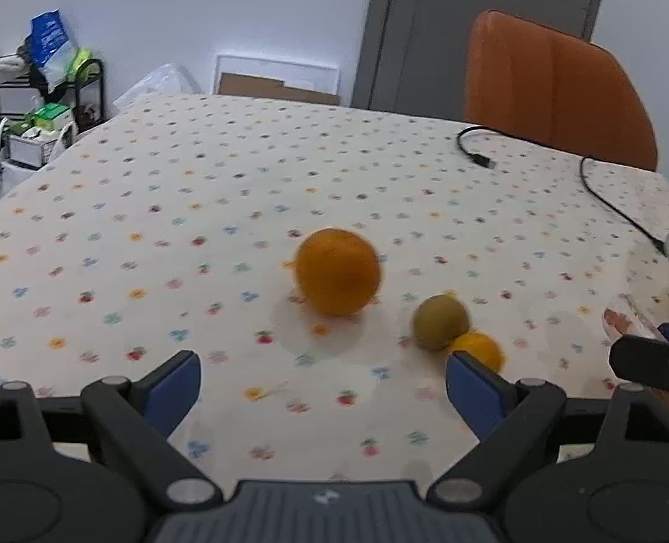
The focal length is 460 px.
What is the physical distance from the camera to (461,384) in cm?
12.8

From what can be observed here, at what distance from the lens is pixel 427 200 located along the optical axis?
333 millimetres

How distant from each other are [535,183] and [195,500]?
426mm

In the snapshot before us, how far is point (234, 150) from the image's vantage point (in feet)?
1.170

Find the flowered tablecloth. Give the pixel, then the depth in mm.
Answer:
[147, 239], 242 mm

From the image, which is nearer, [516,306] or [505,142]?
[516,306]

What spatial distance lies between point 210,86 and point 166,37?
268 millimetres

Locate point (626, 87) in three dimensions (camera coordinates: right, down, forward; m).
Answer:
(0.537, -0.328, 0.661)

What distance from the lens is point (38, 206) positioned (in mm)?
248

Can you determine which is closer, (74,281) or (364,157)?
(74,281)

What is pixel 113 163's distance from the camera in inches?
12.13

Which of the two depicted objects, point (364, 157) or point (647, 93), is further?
point (647, 93)

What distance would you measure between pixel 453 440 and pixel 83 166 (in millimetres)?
302

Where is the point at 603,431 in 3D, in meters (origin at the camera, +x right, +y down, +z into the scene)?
(0.051, 0.031, 0.072)

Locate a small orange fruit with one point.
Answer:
(480, 349)

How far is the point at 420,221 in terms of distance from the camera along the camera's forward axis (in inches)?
12.11

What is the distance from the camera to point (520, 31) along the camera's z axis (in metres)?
0.590

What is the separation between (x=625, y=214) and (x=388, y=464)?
384 millimetres

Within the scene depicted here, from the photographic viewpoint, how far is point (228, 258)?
242mm

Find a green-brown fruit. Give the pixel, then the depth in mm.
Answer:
(439, 321), 199 mm
